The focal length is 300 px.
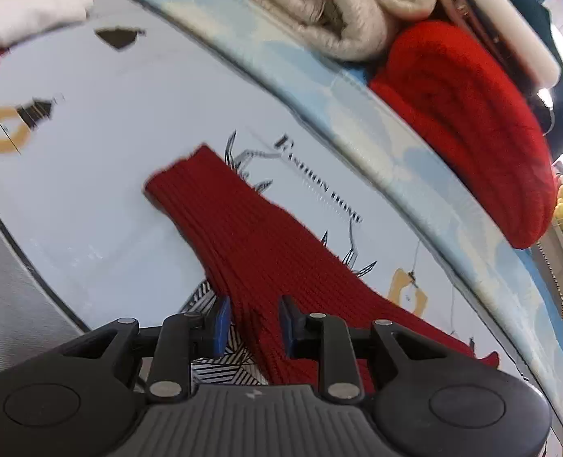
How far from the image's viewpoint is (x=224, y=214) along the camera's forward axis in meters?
0.223

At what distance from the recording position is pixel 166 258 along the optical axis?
0.192 metres

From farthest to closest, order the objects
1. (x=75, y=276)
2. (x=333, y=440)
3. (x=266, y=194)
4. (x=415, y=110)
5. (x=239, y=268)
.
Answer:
(x=415, y=110)
(x=266, y=194)
(x=239, y=268)
(x=75, y=276)
(x=333, y=440)

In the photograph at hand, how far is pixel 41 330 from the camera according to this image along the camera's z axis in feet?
0.411

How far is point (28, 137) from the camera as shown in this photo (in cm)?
16.7

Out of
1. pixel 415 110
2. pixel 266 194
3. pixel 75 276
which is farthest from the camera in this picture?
pixel 415 110

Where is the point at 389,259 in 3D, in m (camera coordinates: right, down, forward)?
(0.120, 0.034, 0.319)

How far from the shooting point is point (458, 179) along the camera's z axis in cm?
57.5

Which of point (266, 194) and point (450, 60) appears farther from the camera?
point (450, 60)

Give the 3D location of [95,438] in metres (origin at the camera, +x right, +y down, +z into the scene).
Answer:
(-0.034, 0.040, 0.038)

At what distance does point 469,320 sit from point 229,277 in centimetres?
37.2

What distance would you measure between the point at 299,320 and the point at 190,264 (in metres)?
0.114

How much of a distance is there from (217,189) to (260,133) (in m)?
0.105

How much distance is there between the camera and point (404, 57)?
0.481 meters

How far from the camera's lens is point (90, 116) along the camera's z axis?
20.7cm

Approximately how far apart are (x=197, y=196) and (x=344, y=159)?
0.695 ft

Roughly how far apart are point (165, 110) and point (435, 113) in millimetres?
524

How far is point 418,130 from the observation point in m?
0.561

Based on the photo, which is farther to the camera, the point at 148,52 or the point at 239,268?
the point at 148,52

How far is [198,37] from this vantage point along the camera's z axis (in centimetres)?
35.3

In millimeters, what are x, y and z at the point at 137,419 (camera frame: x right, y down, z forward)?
(-28, 39, 48)

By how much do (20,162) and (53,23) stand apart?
222mm

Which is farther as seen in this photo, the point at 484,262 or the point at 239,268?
the point at 484,262
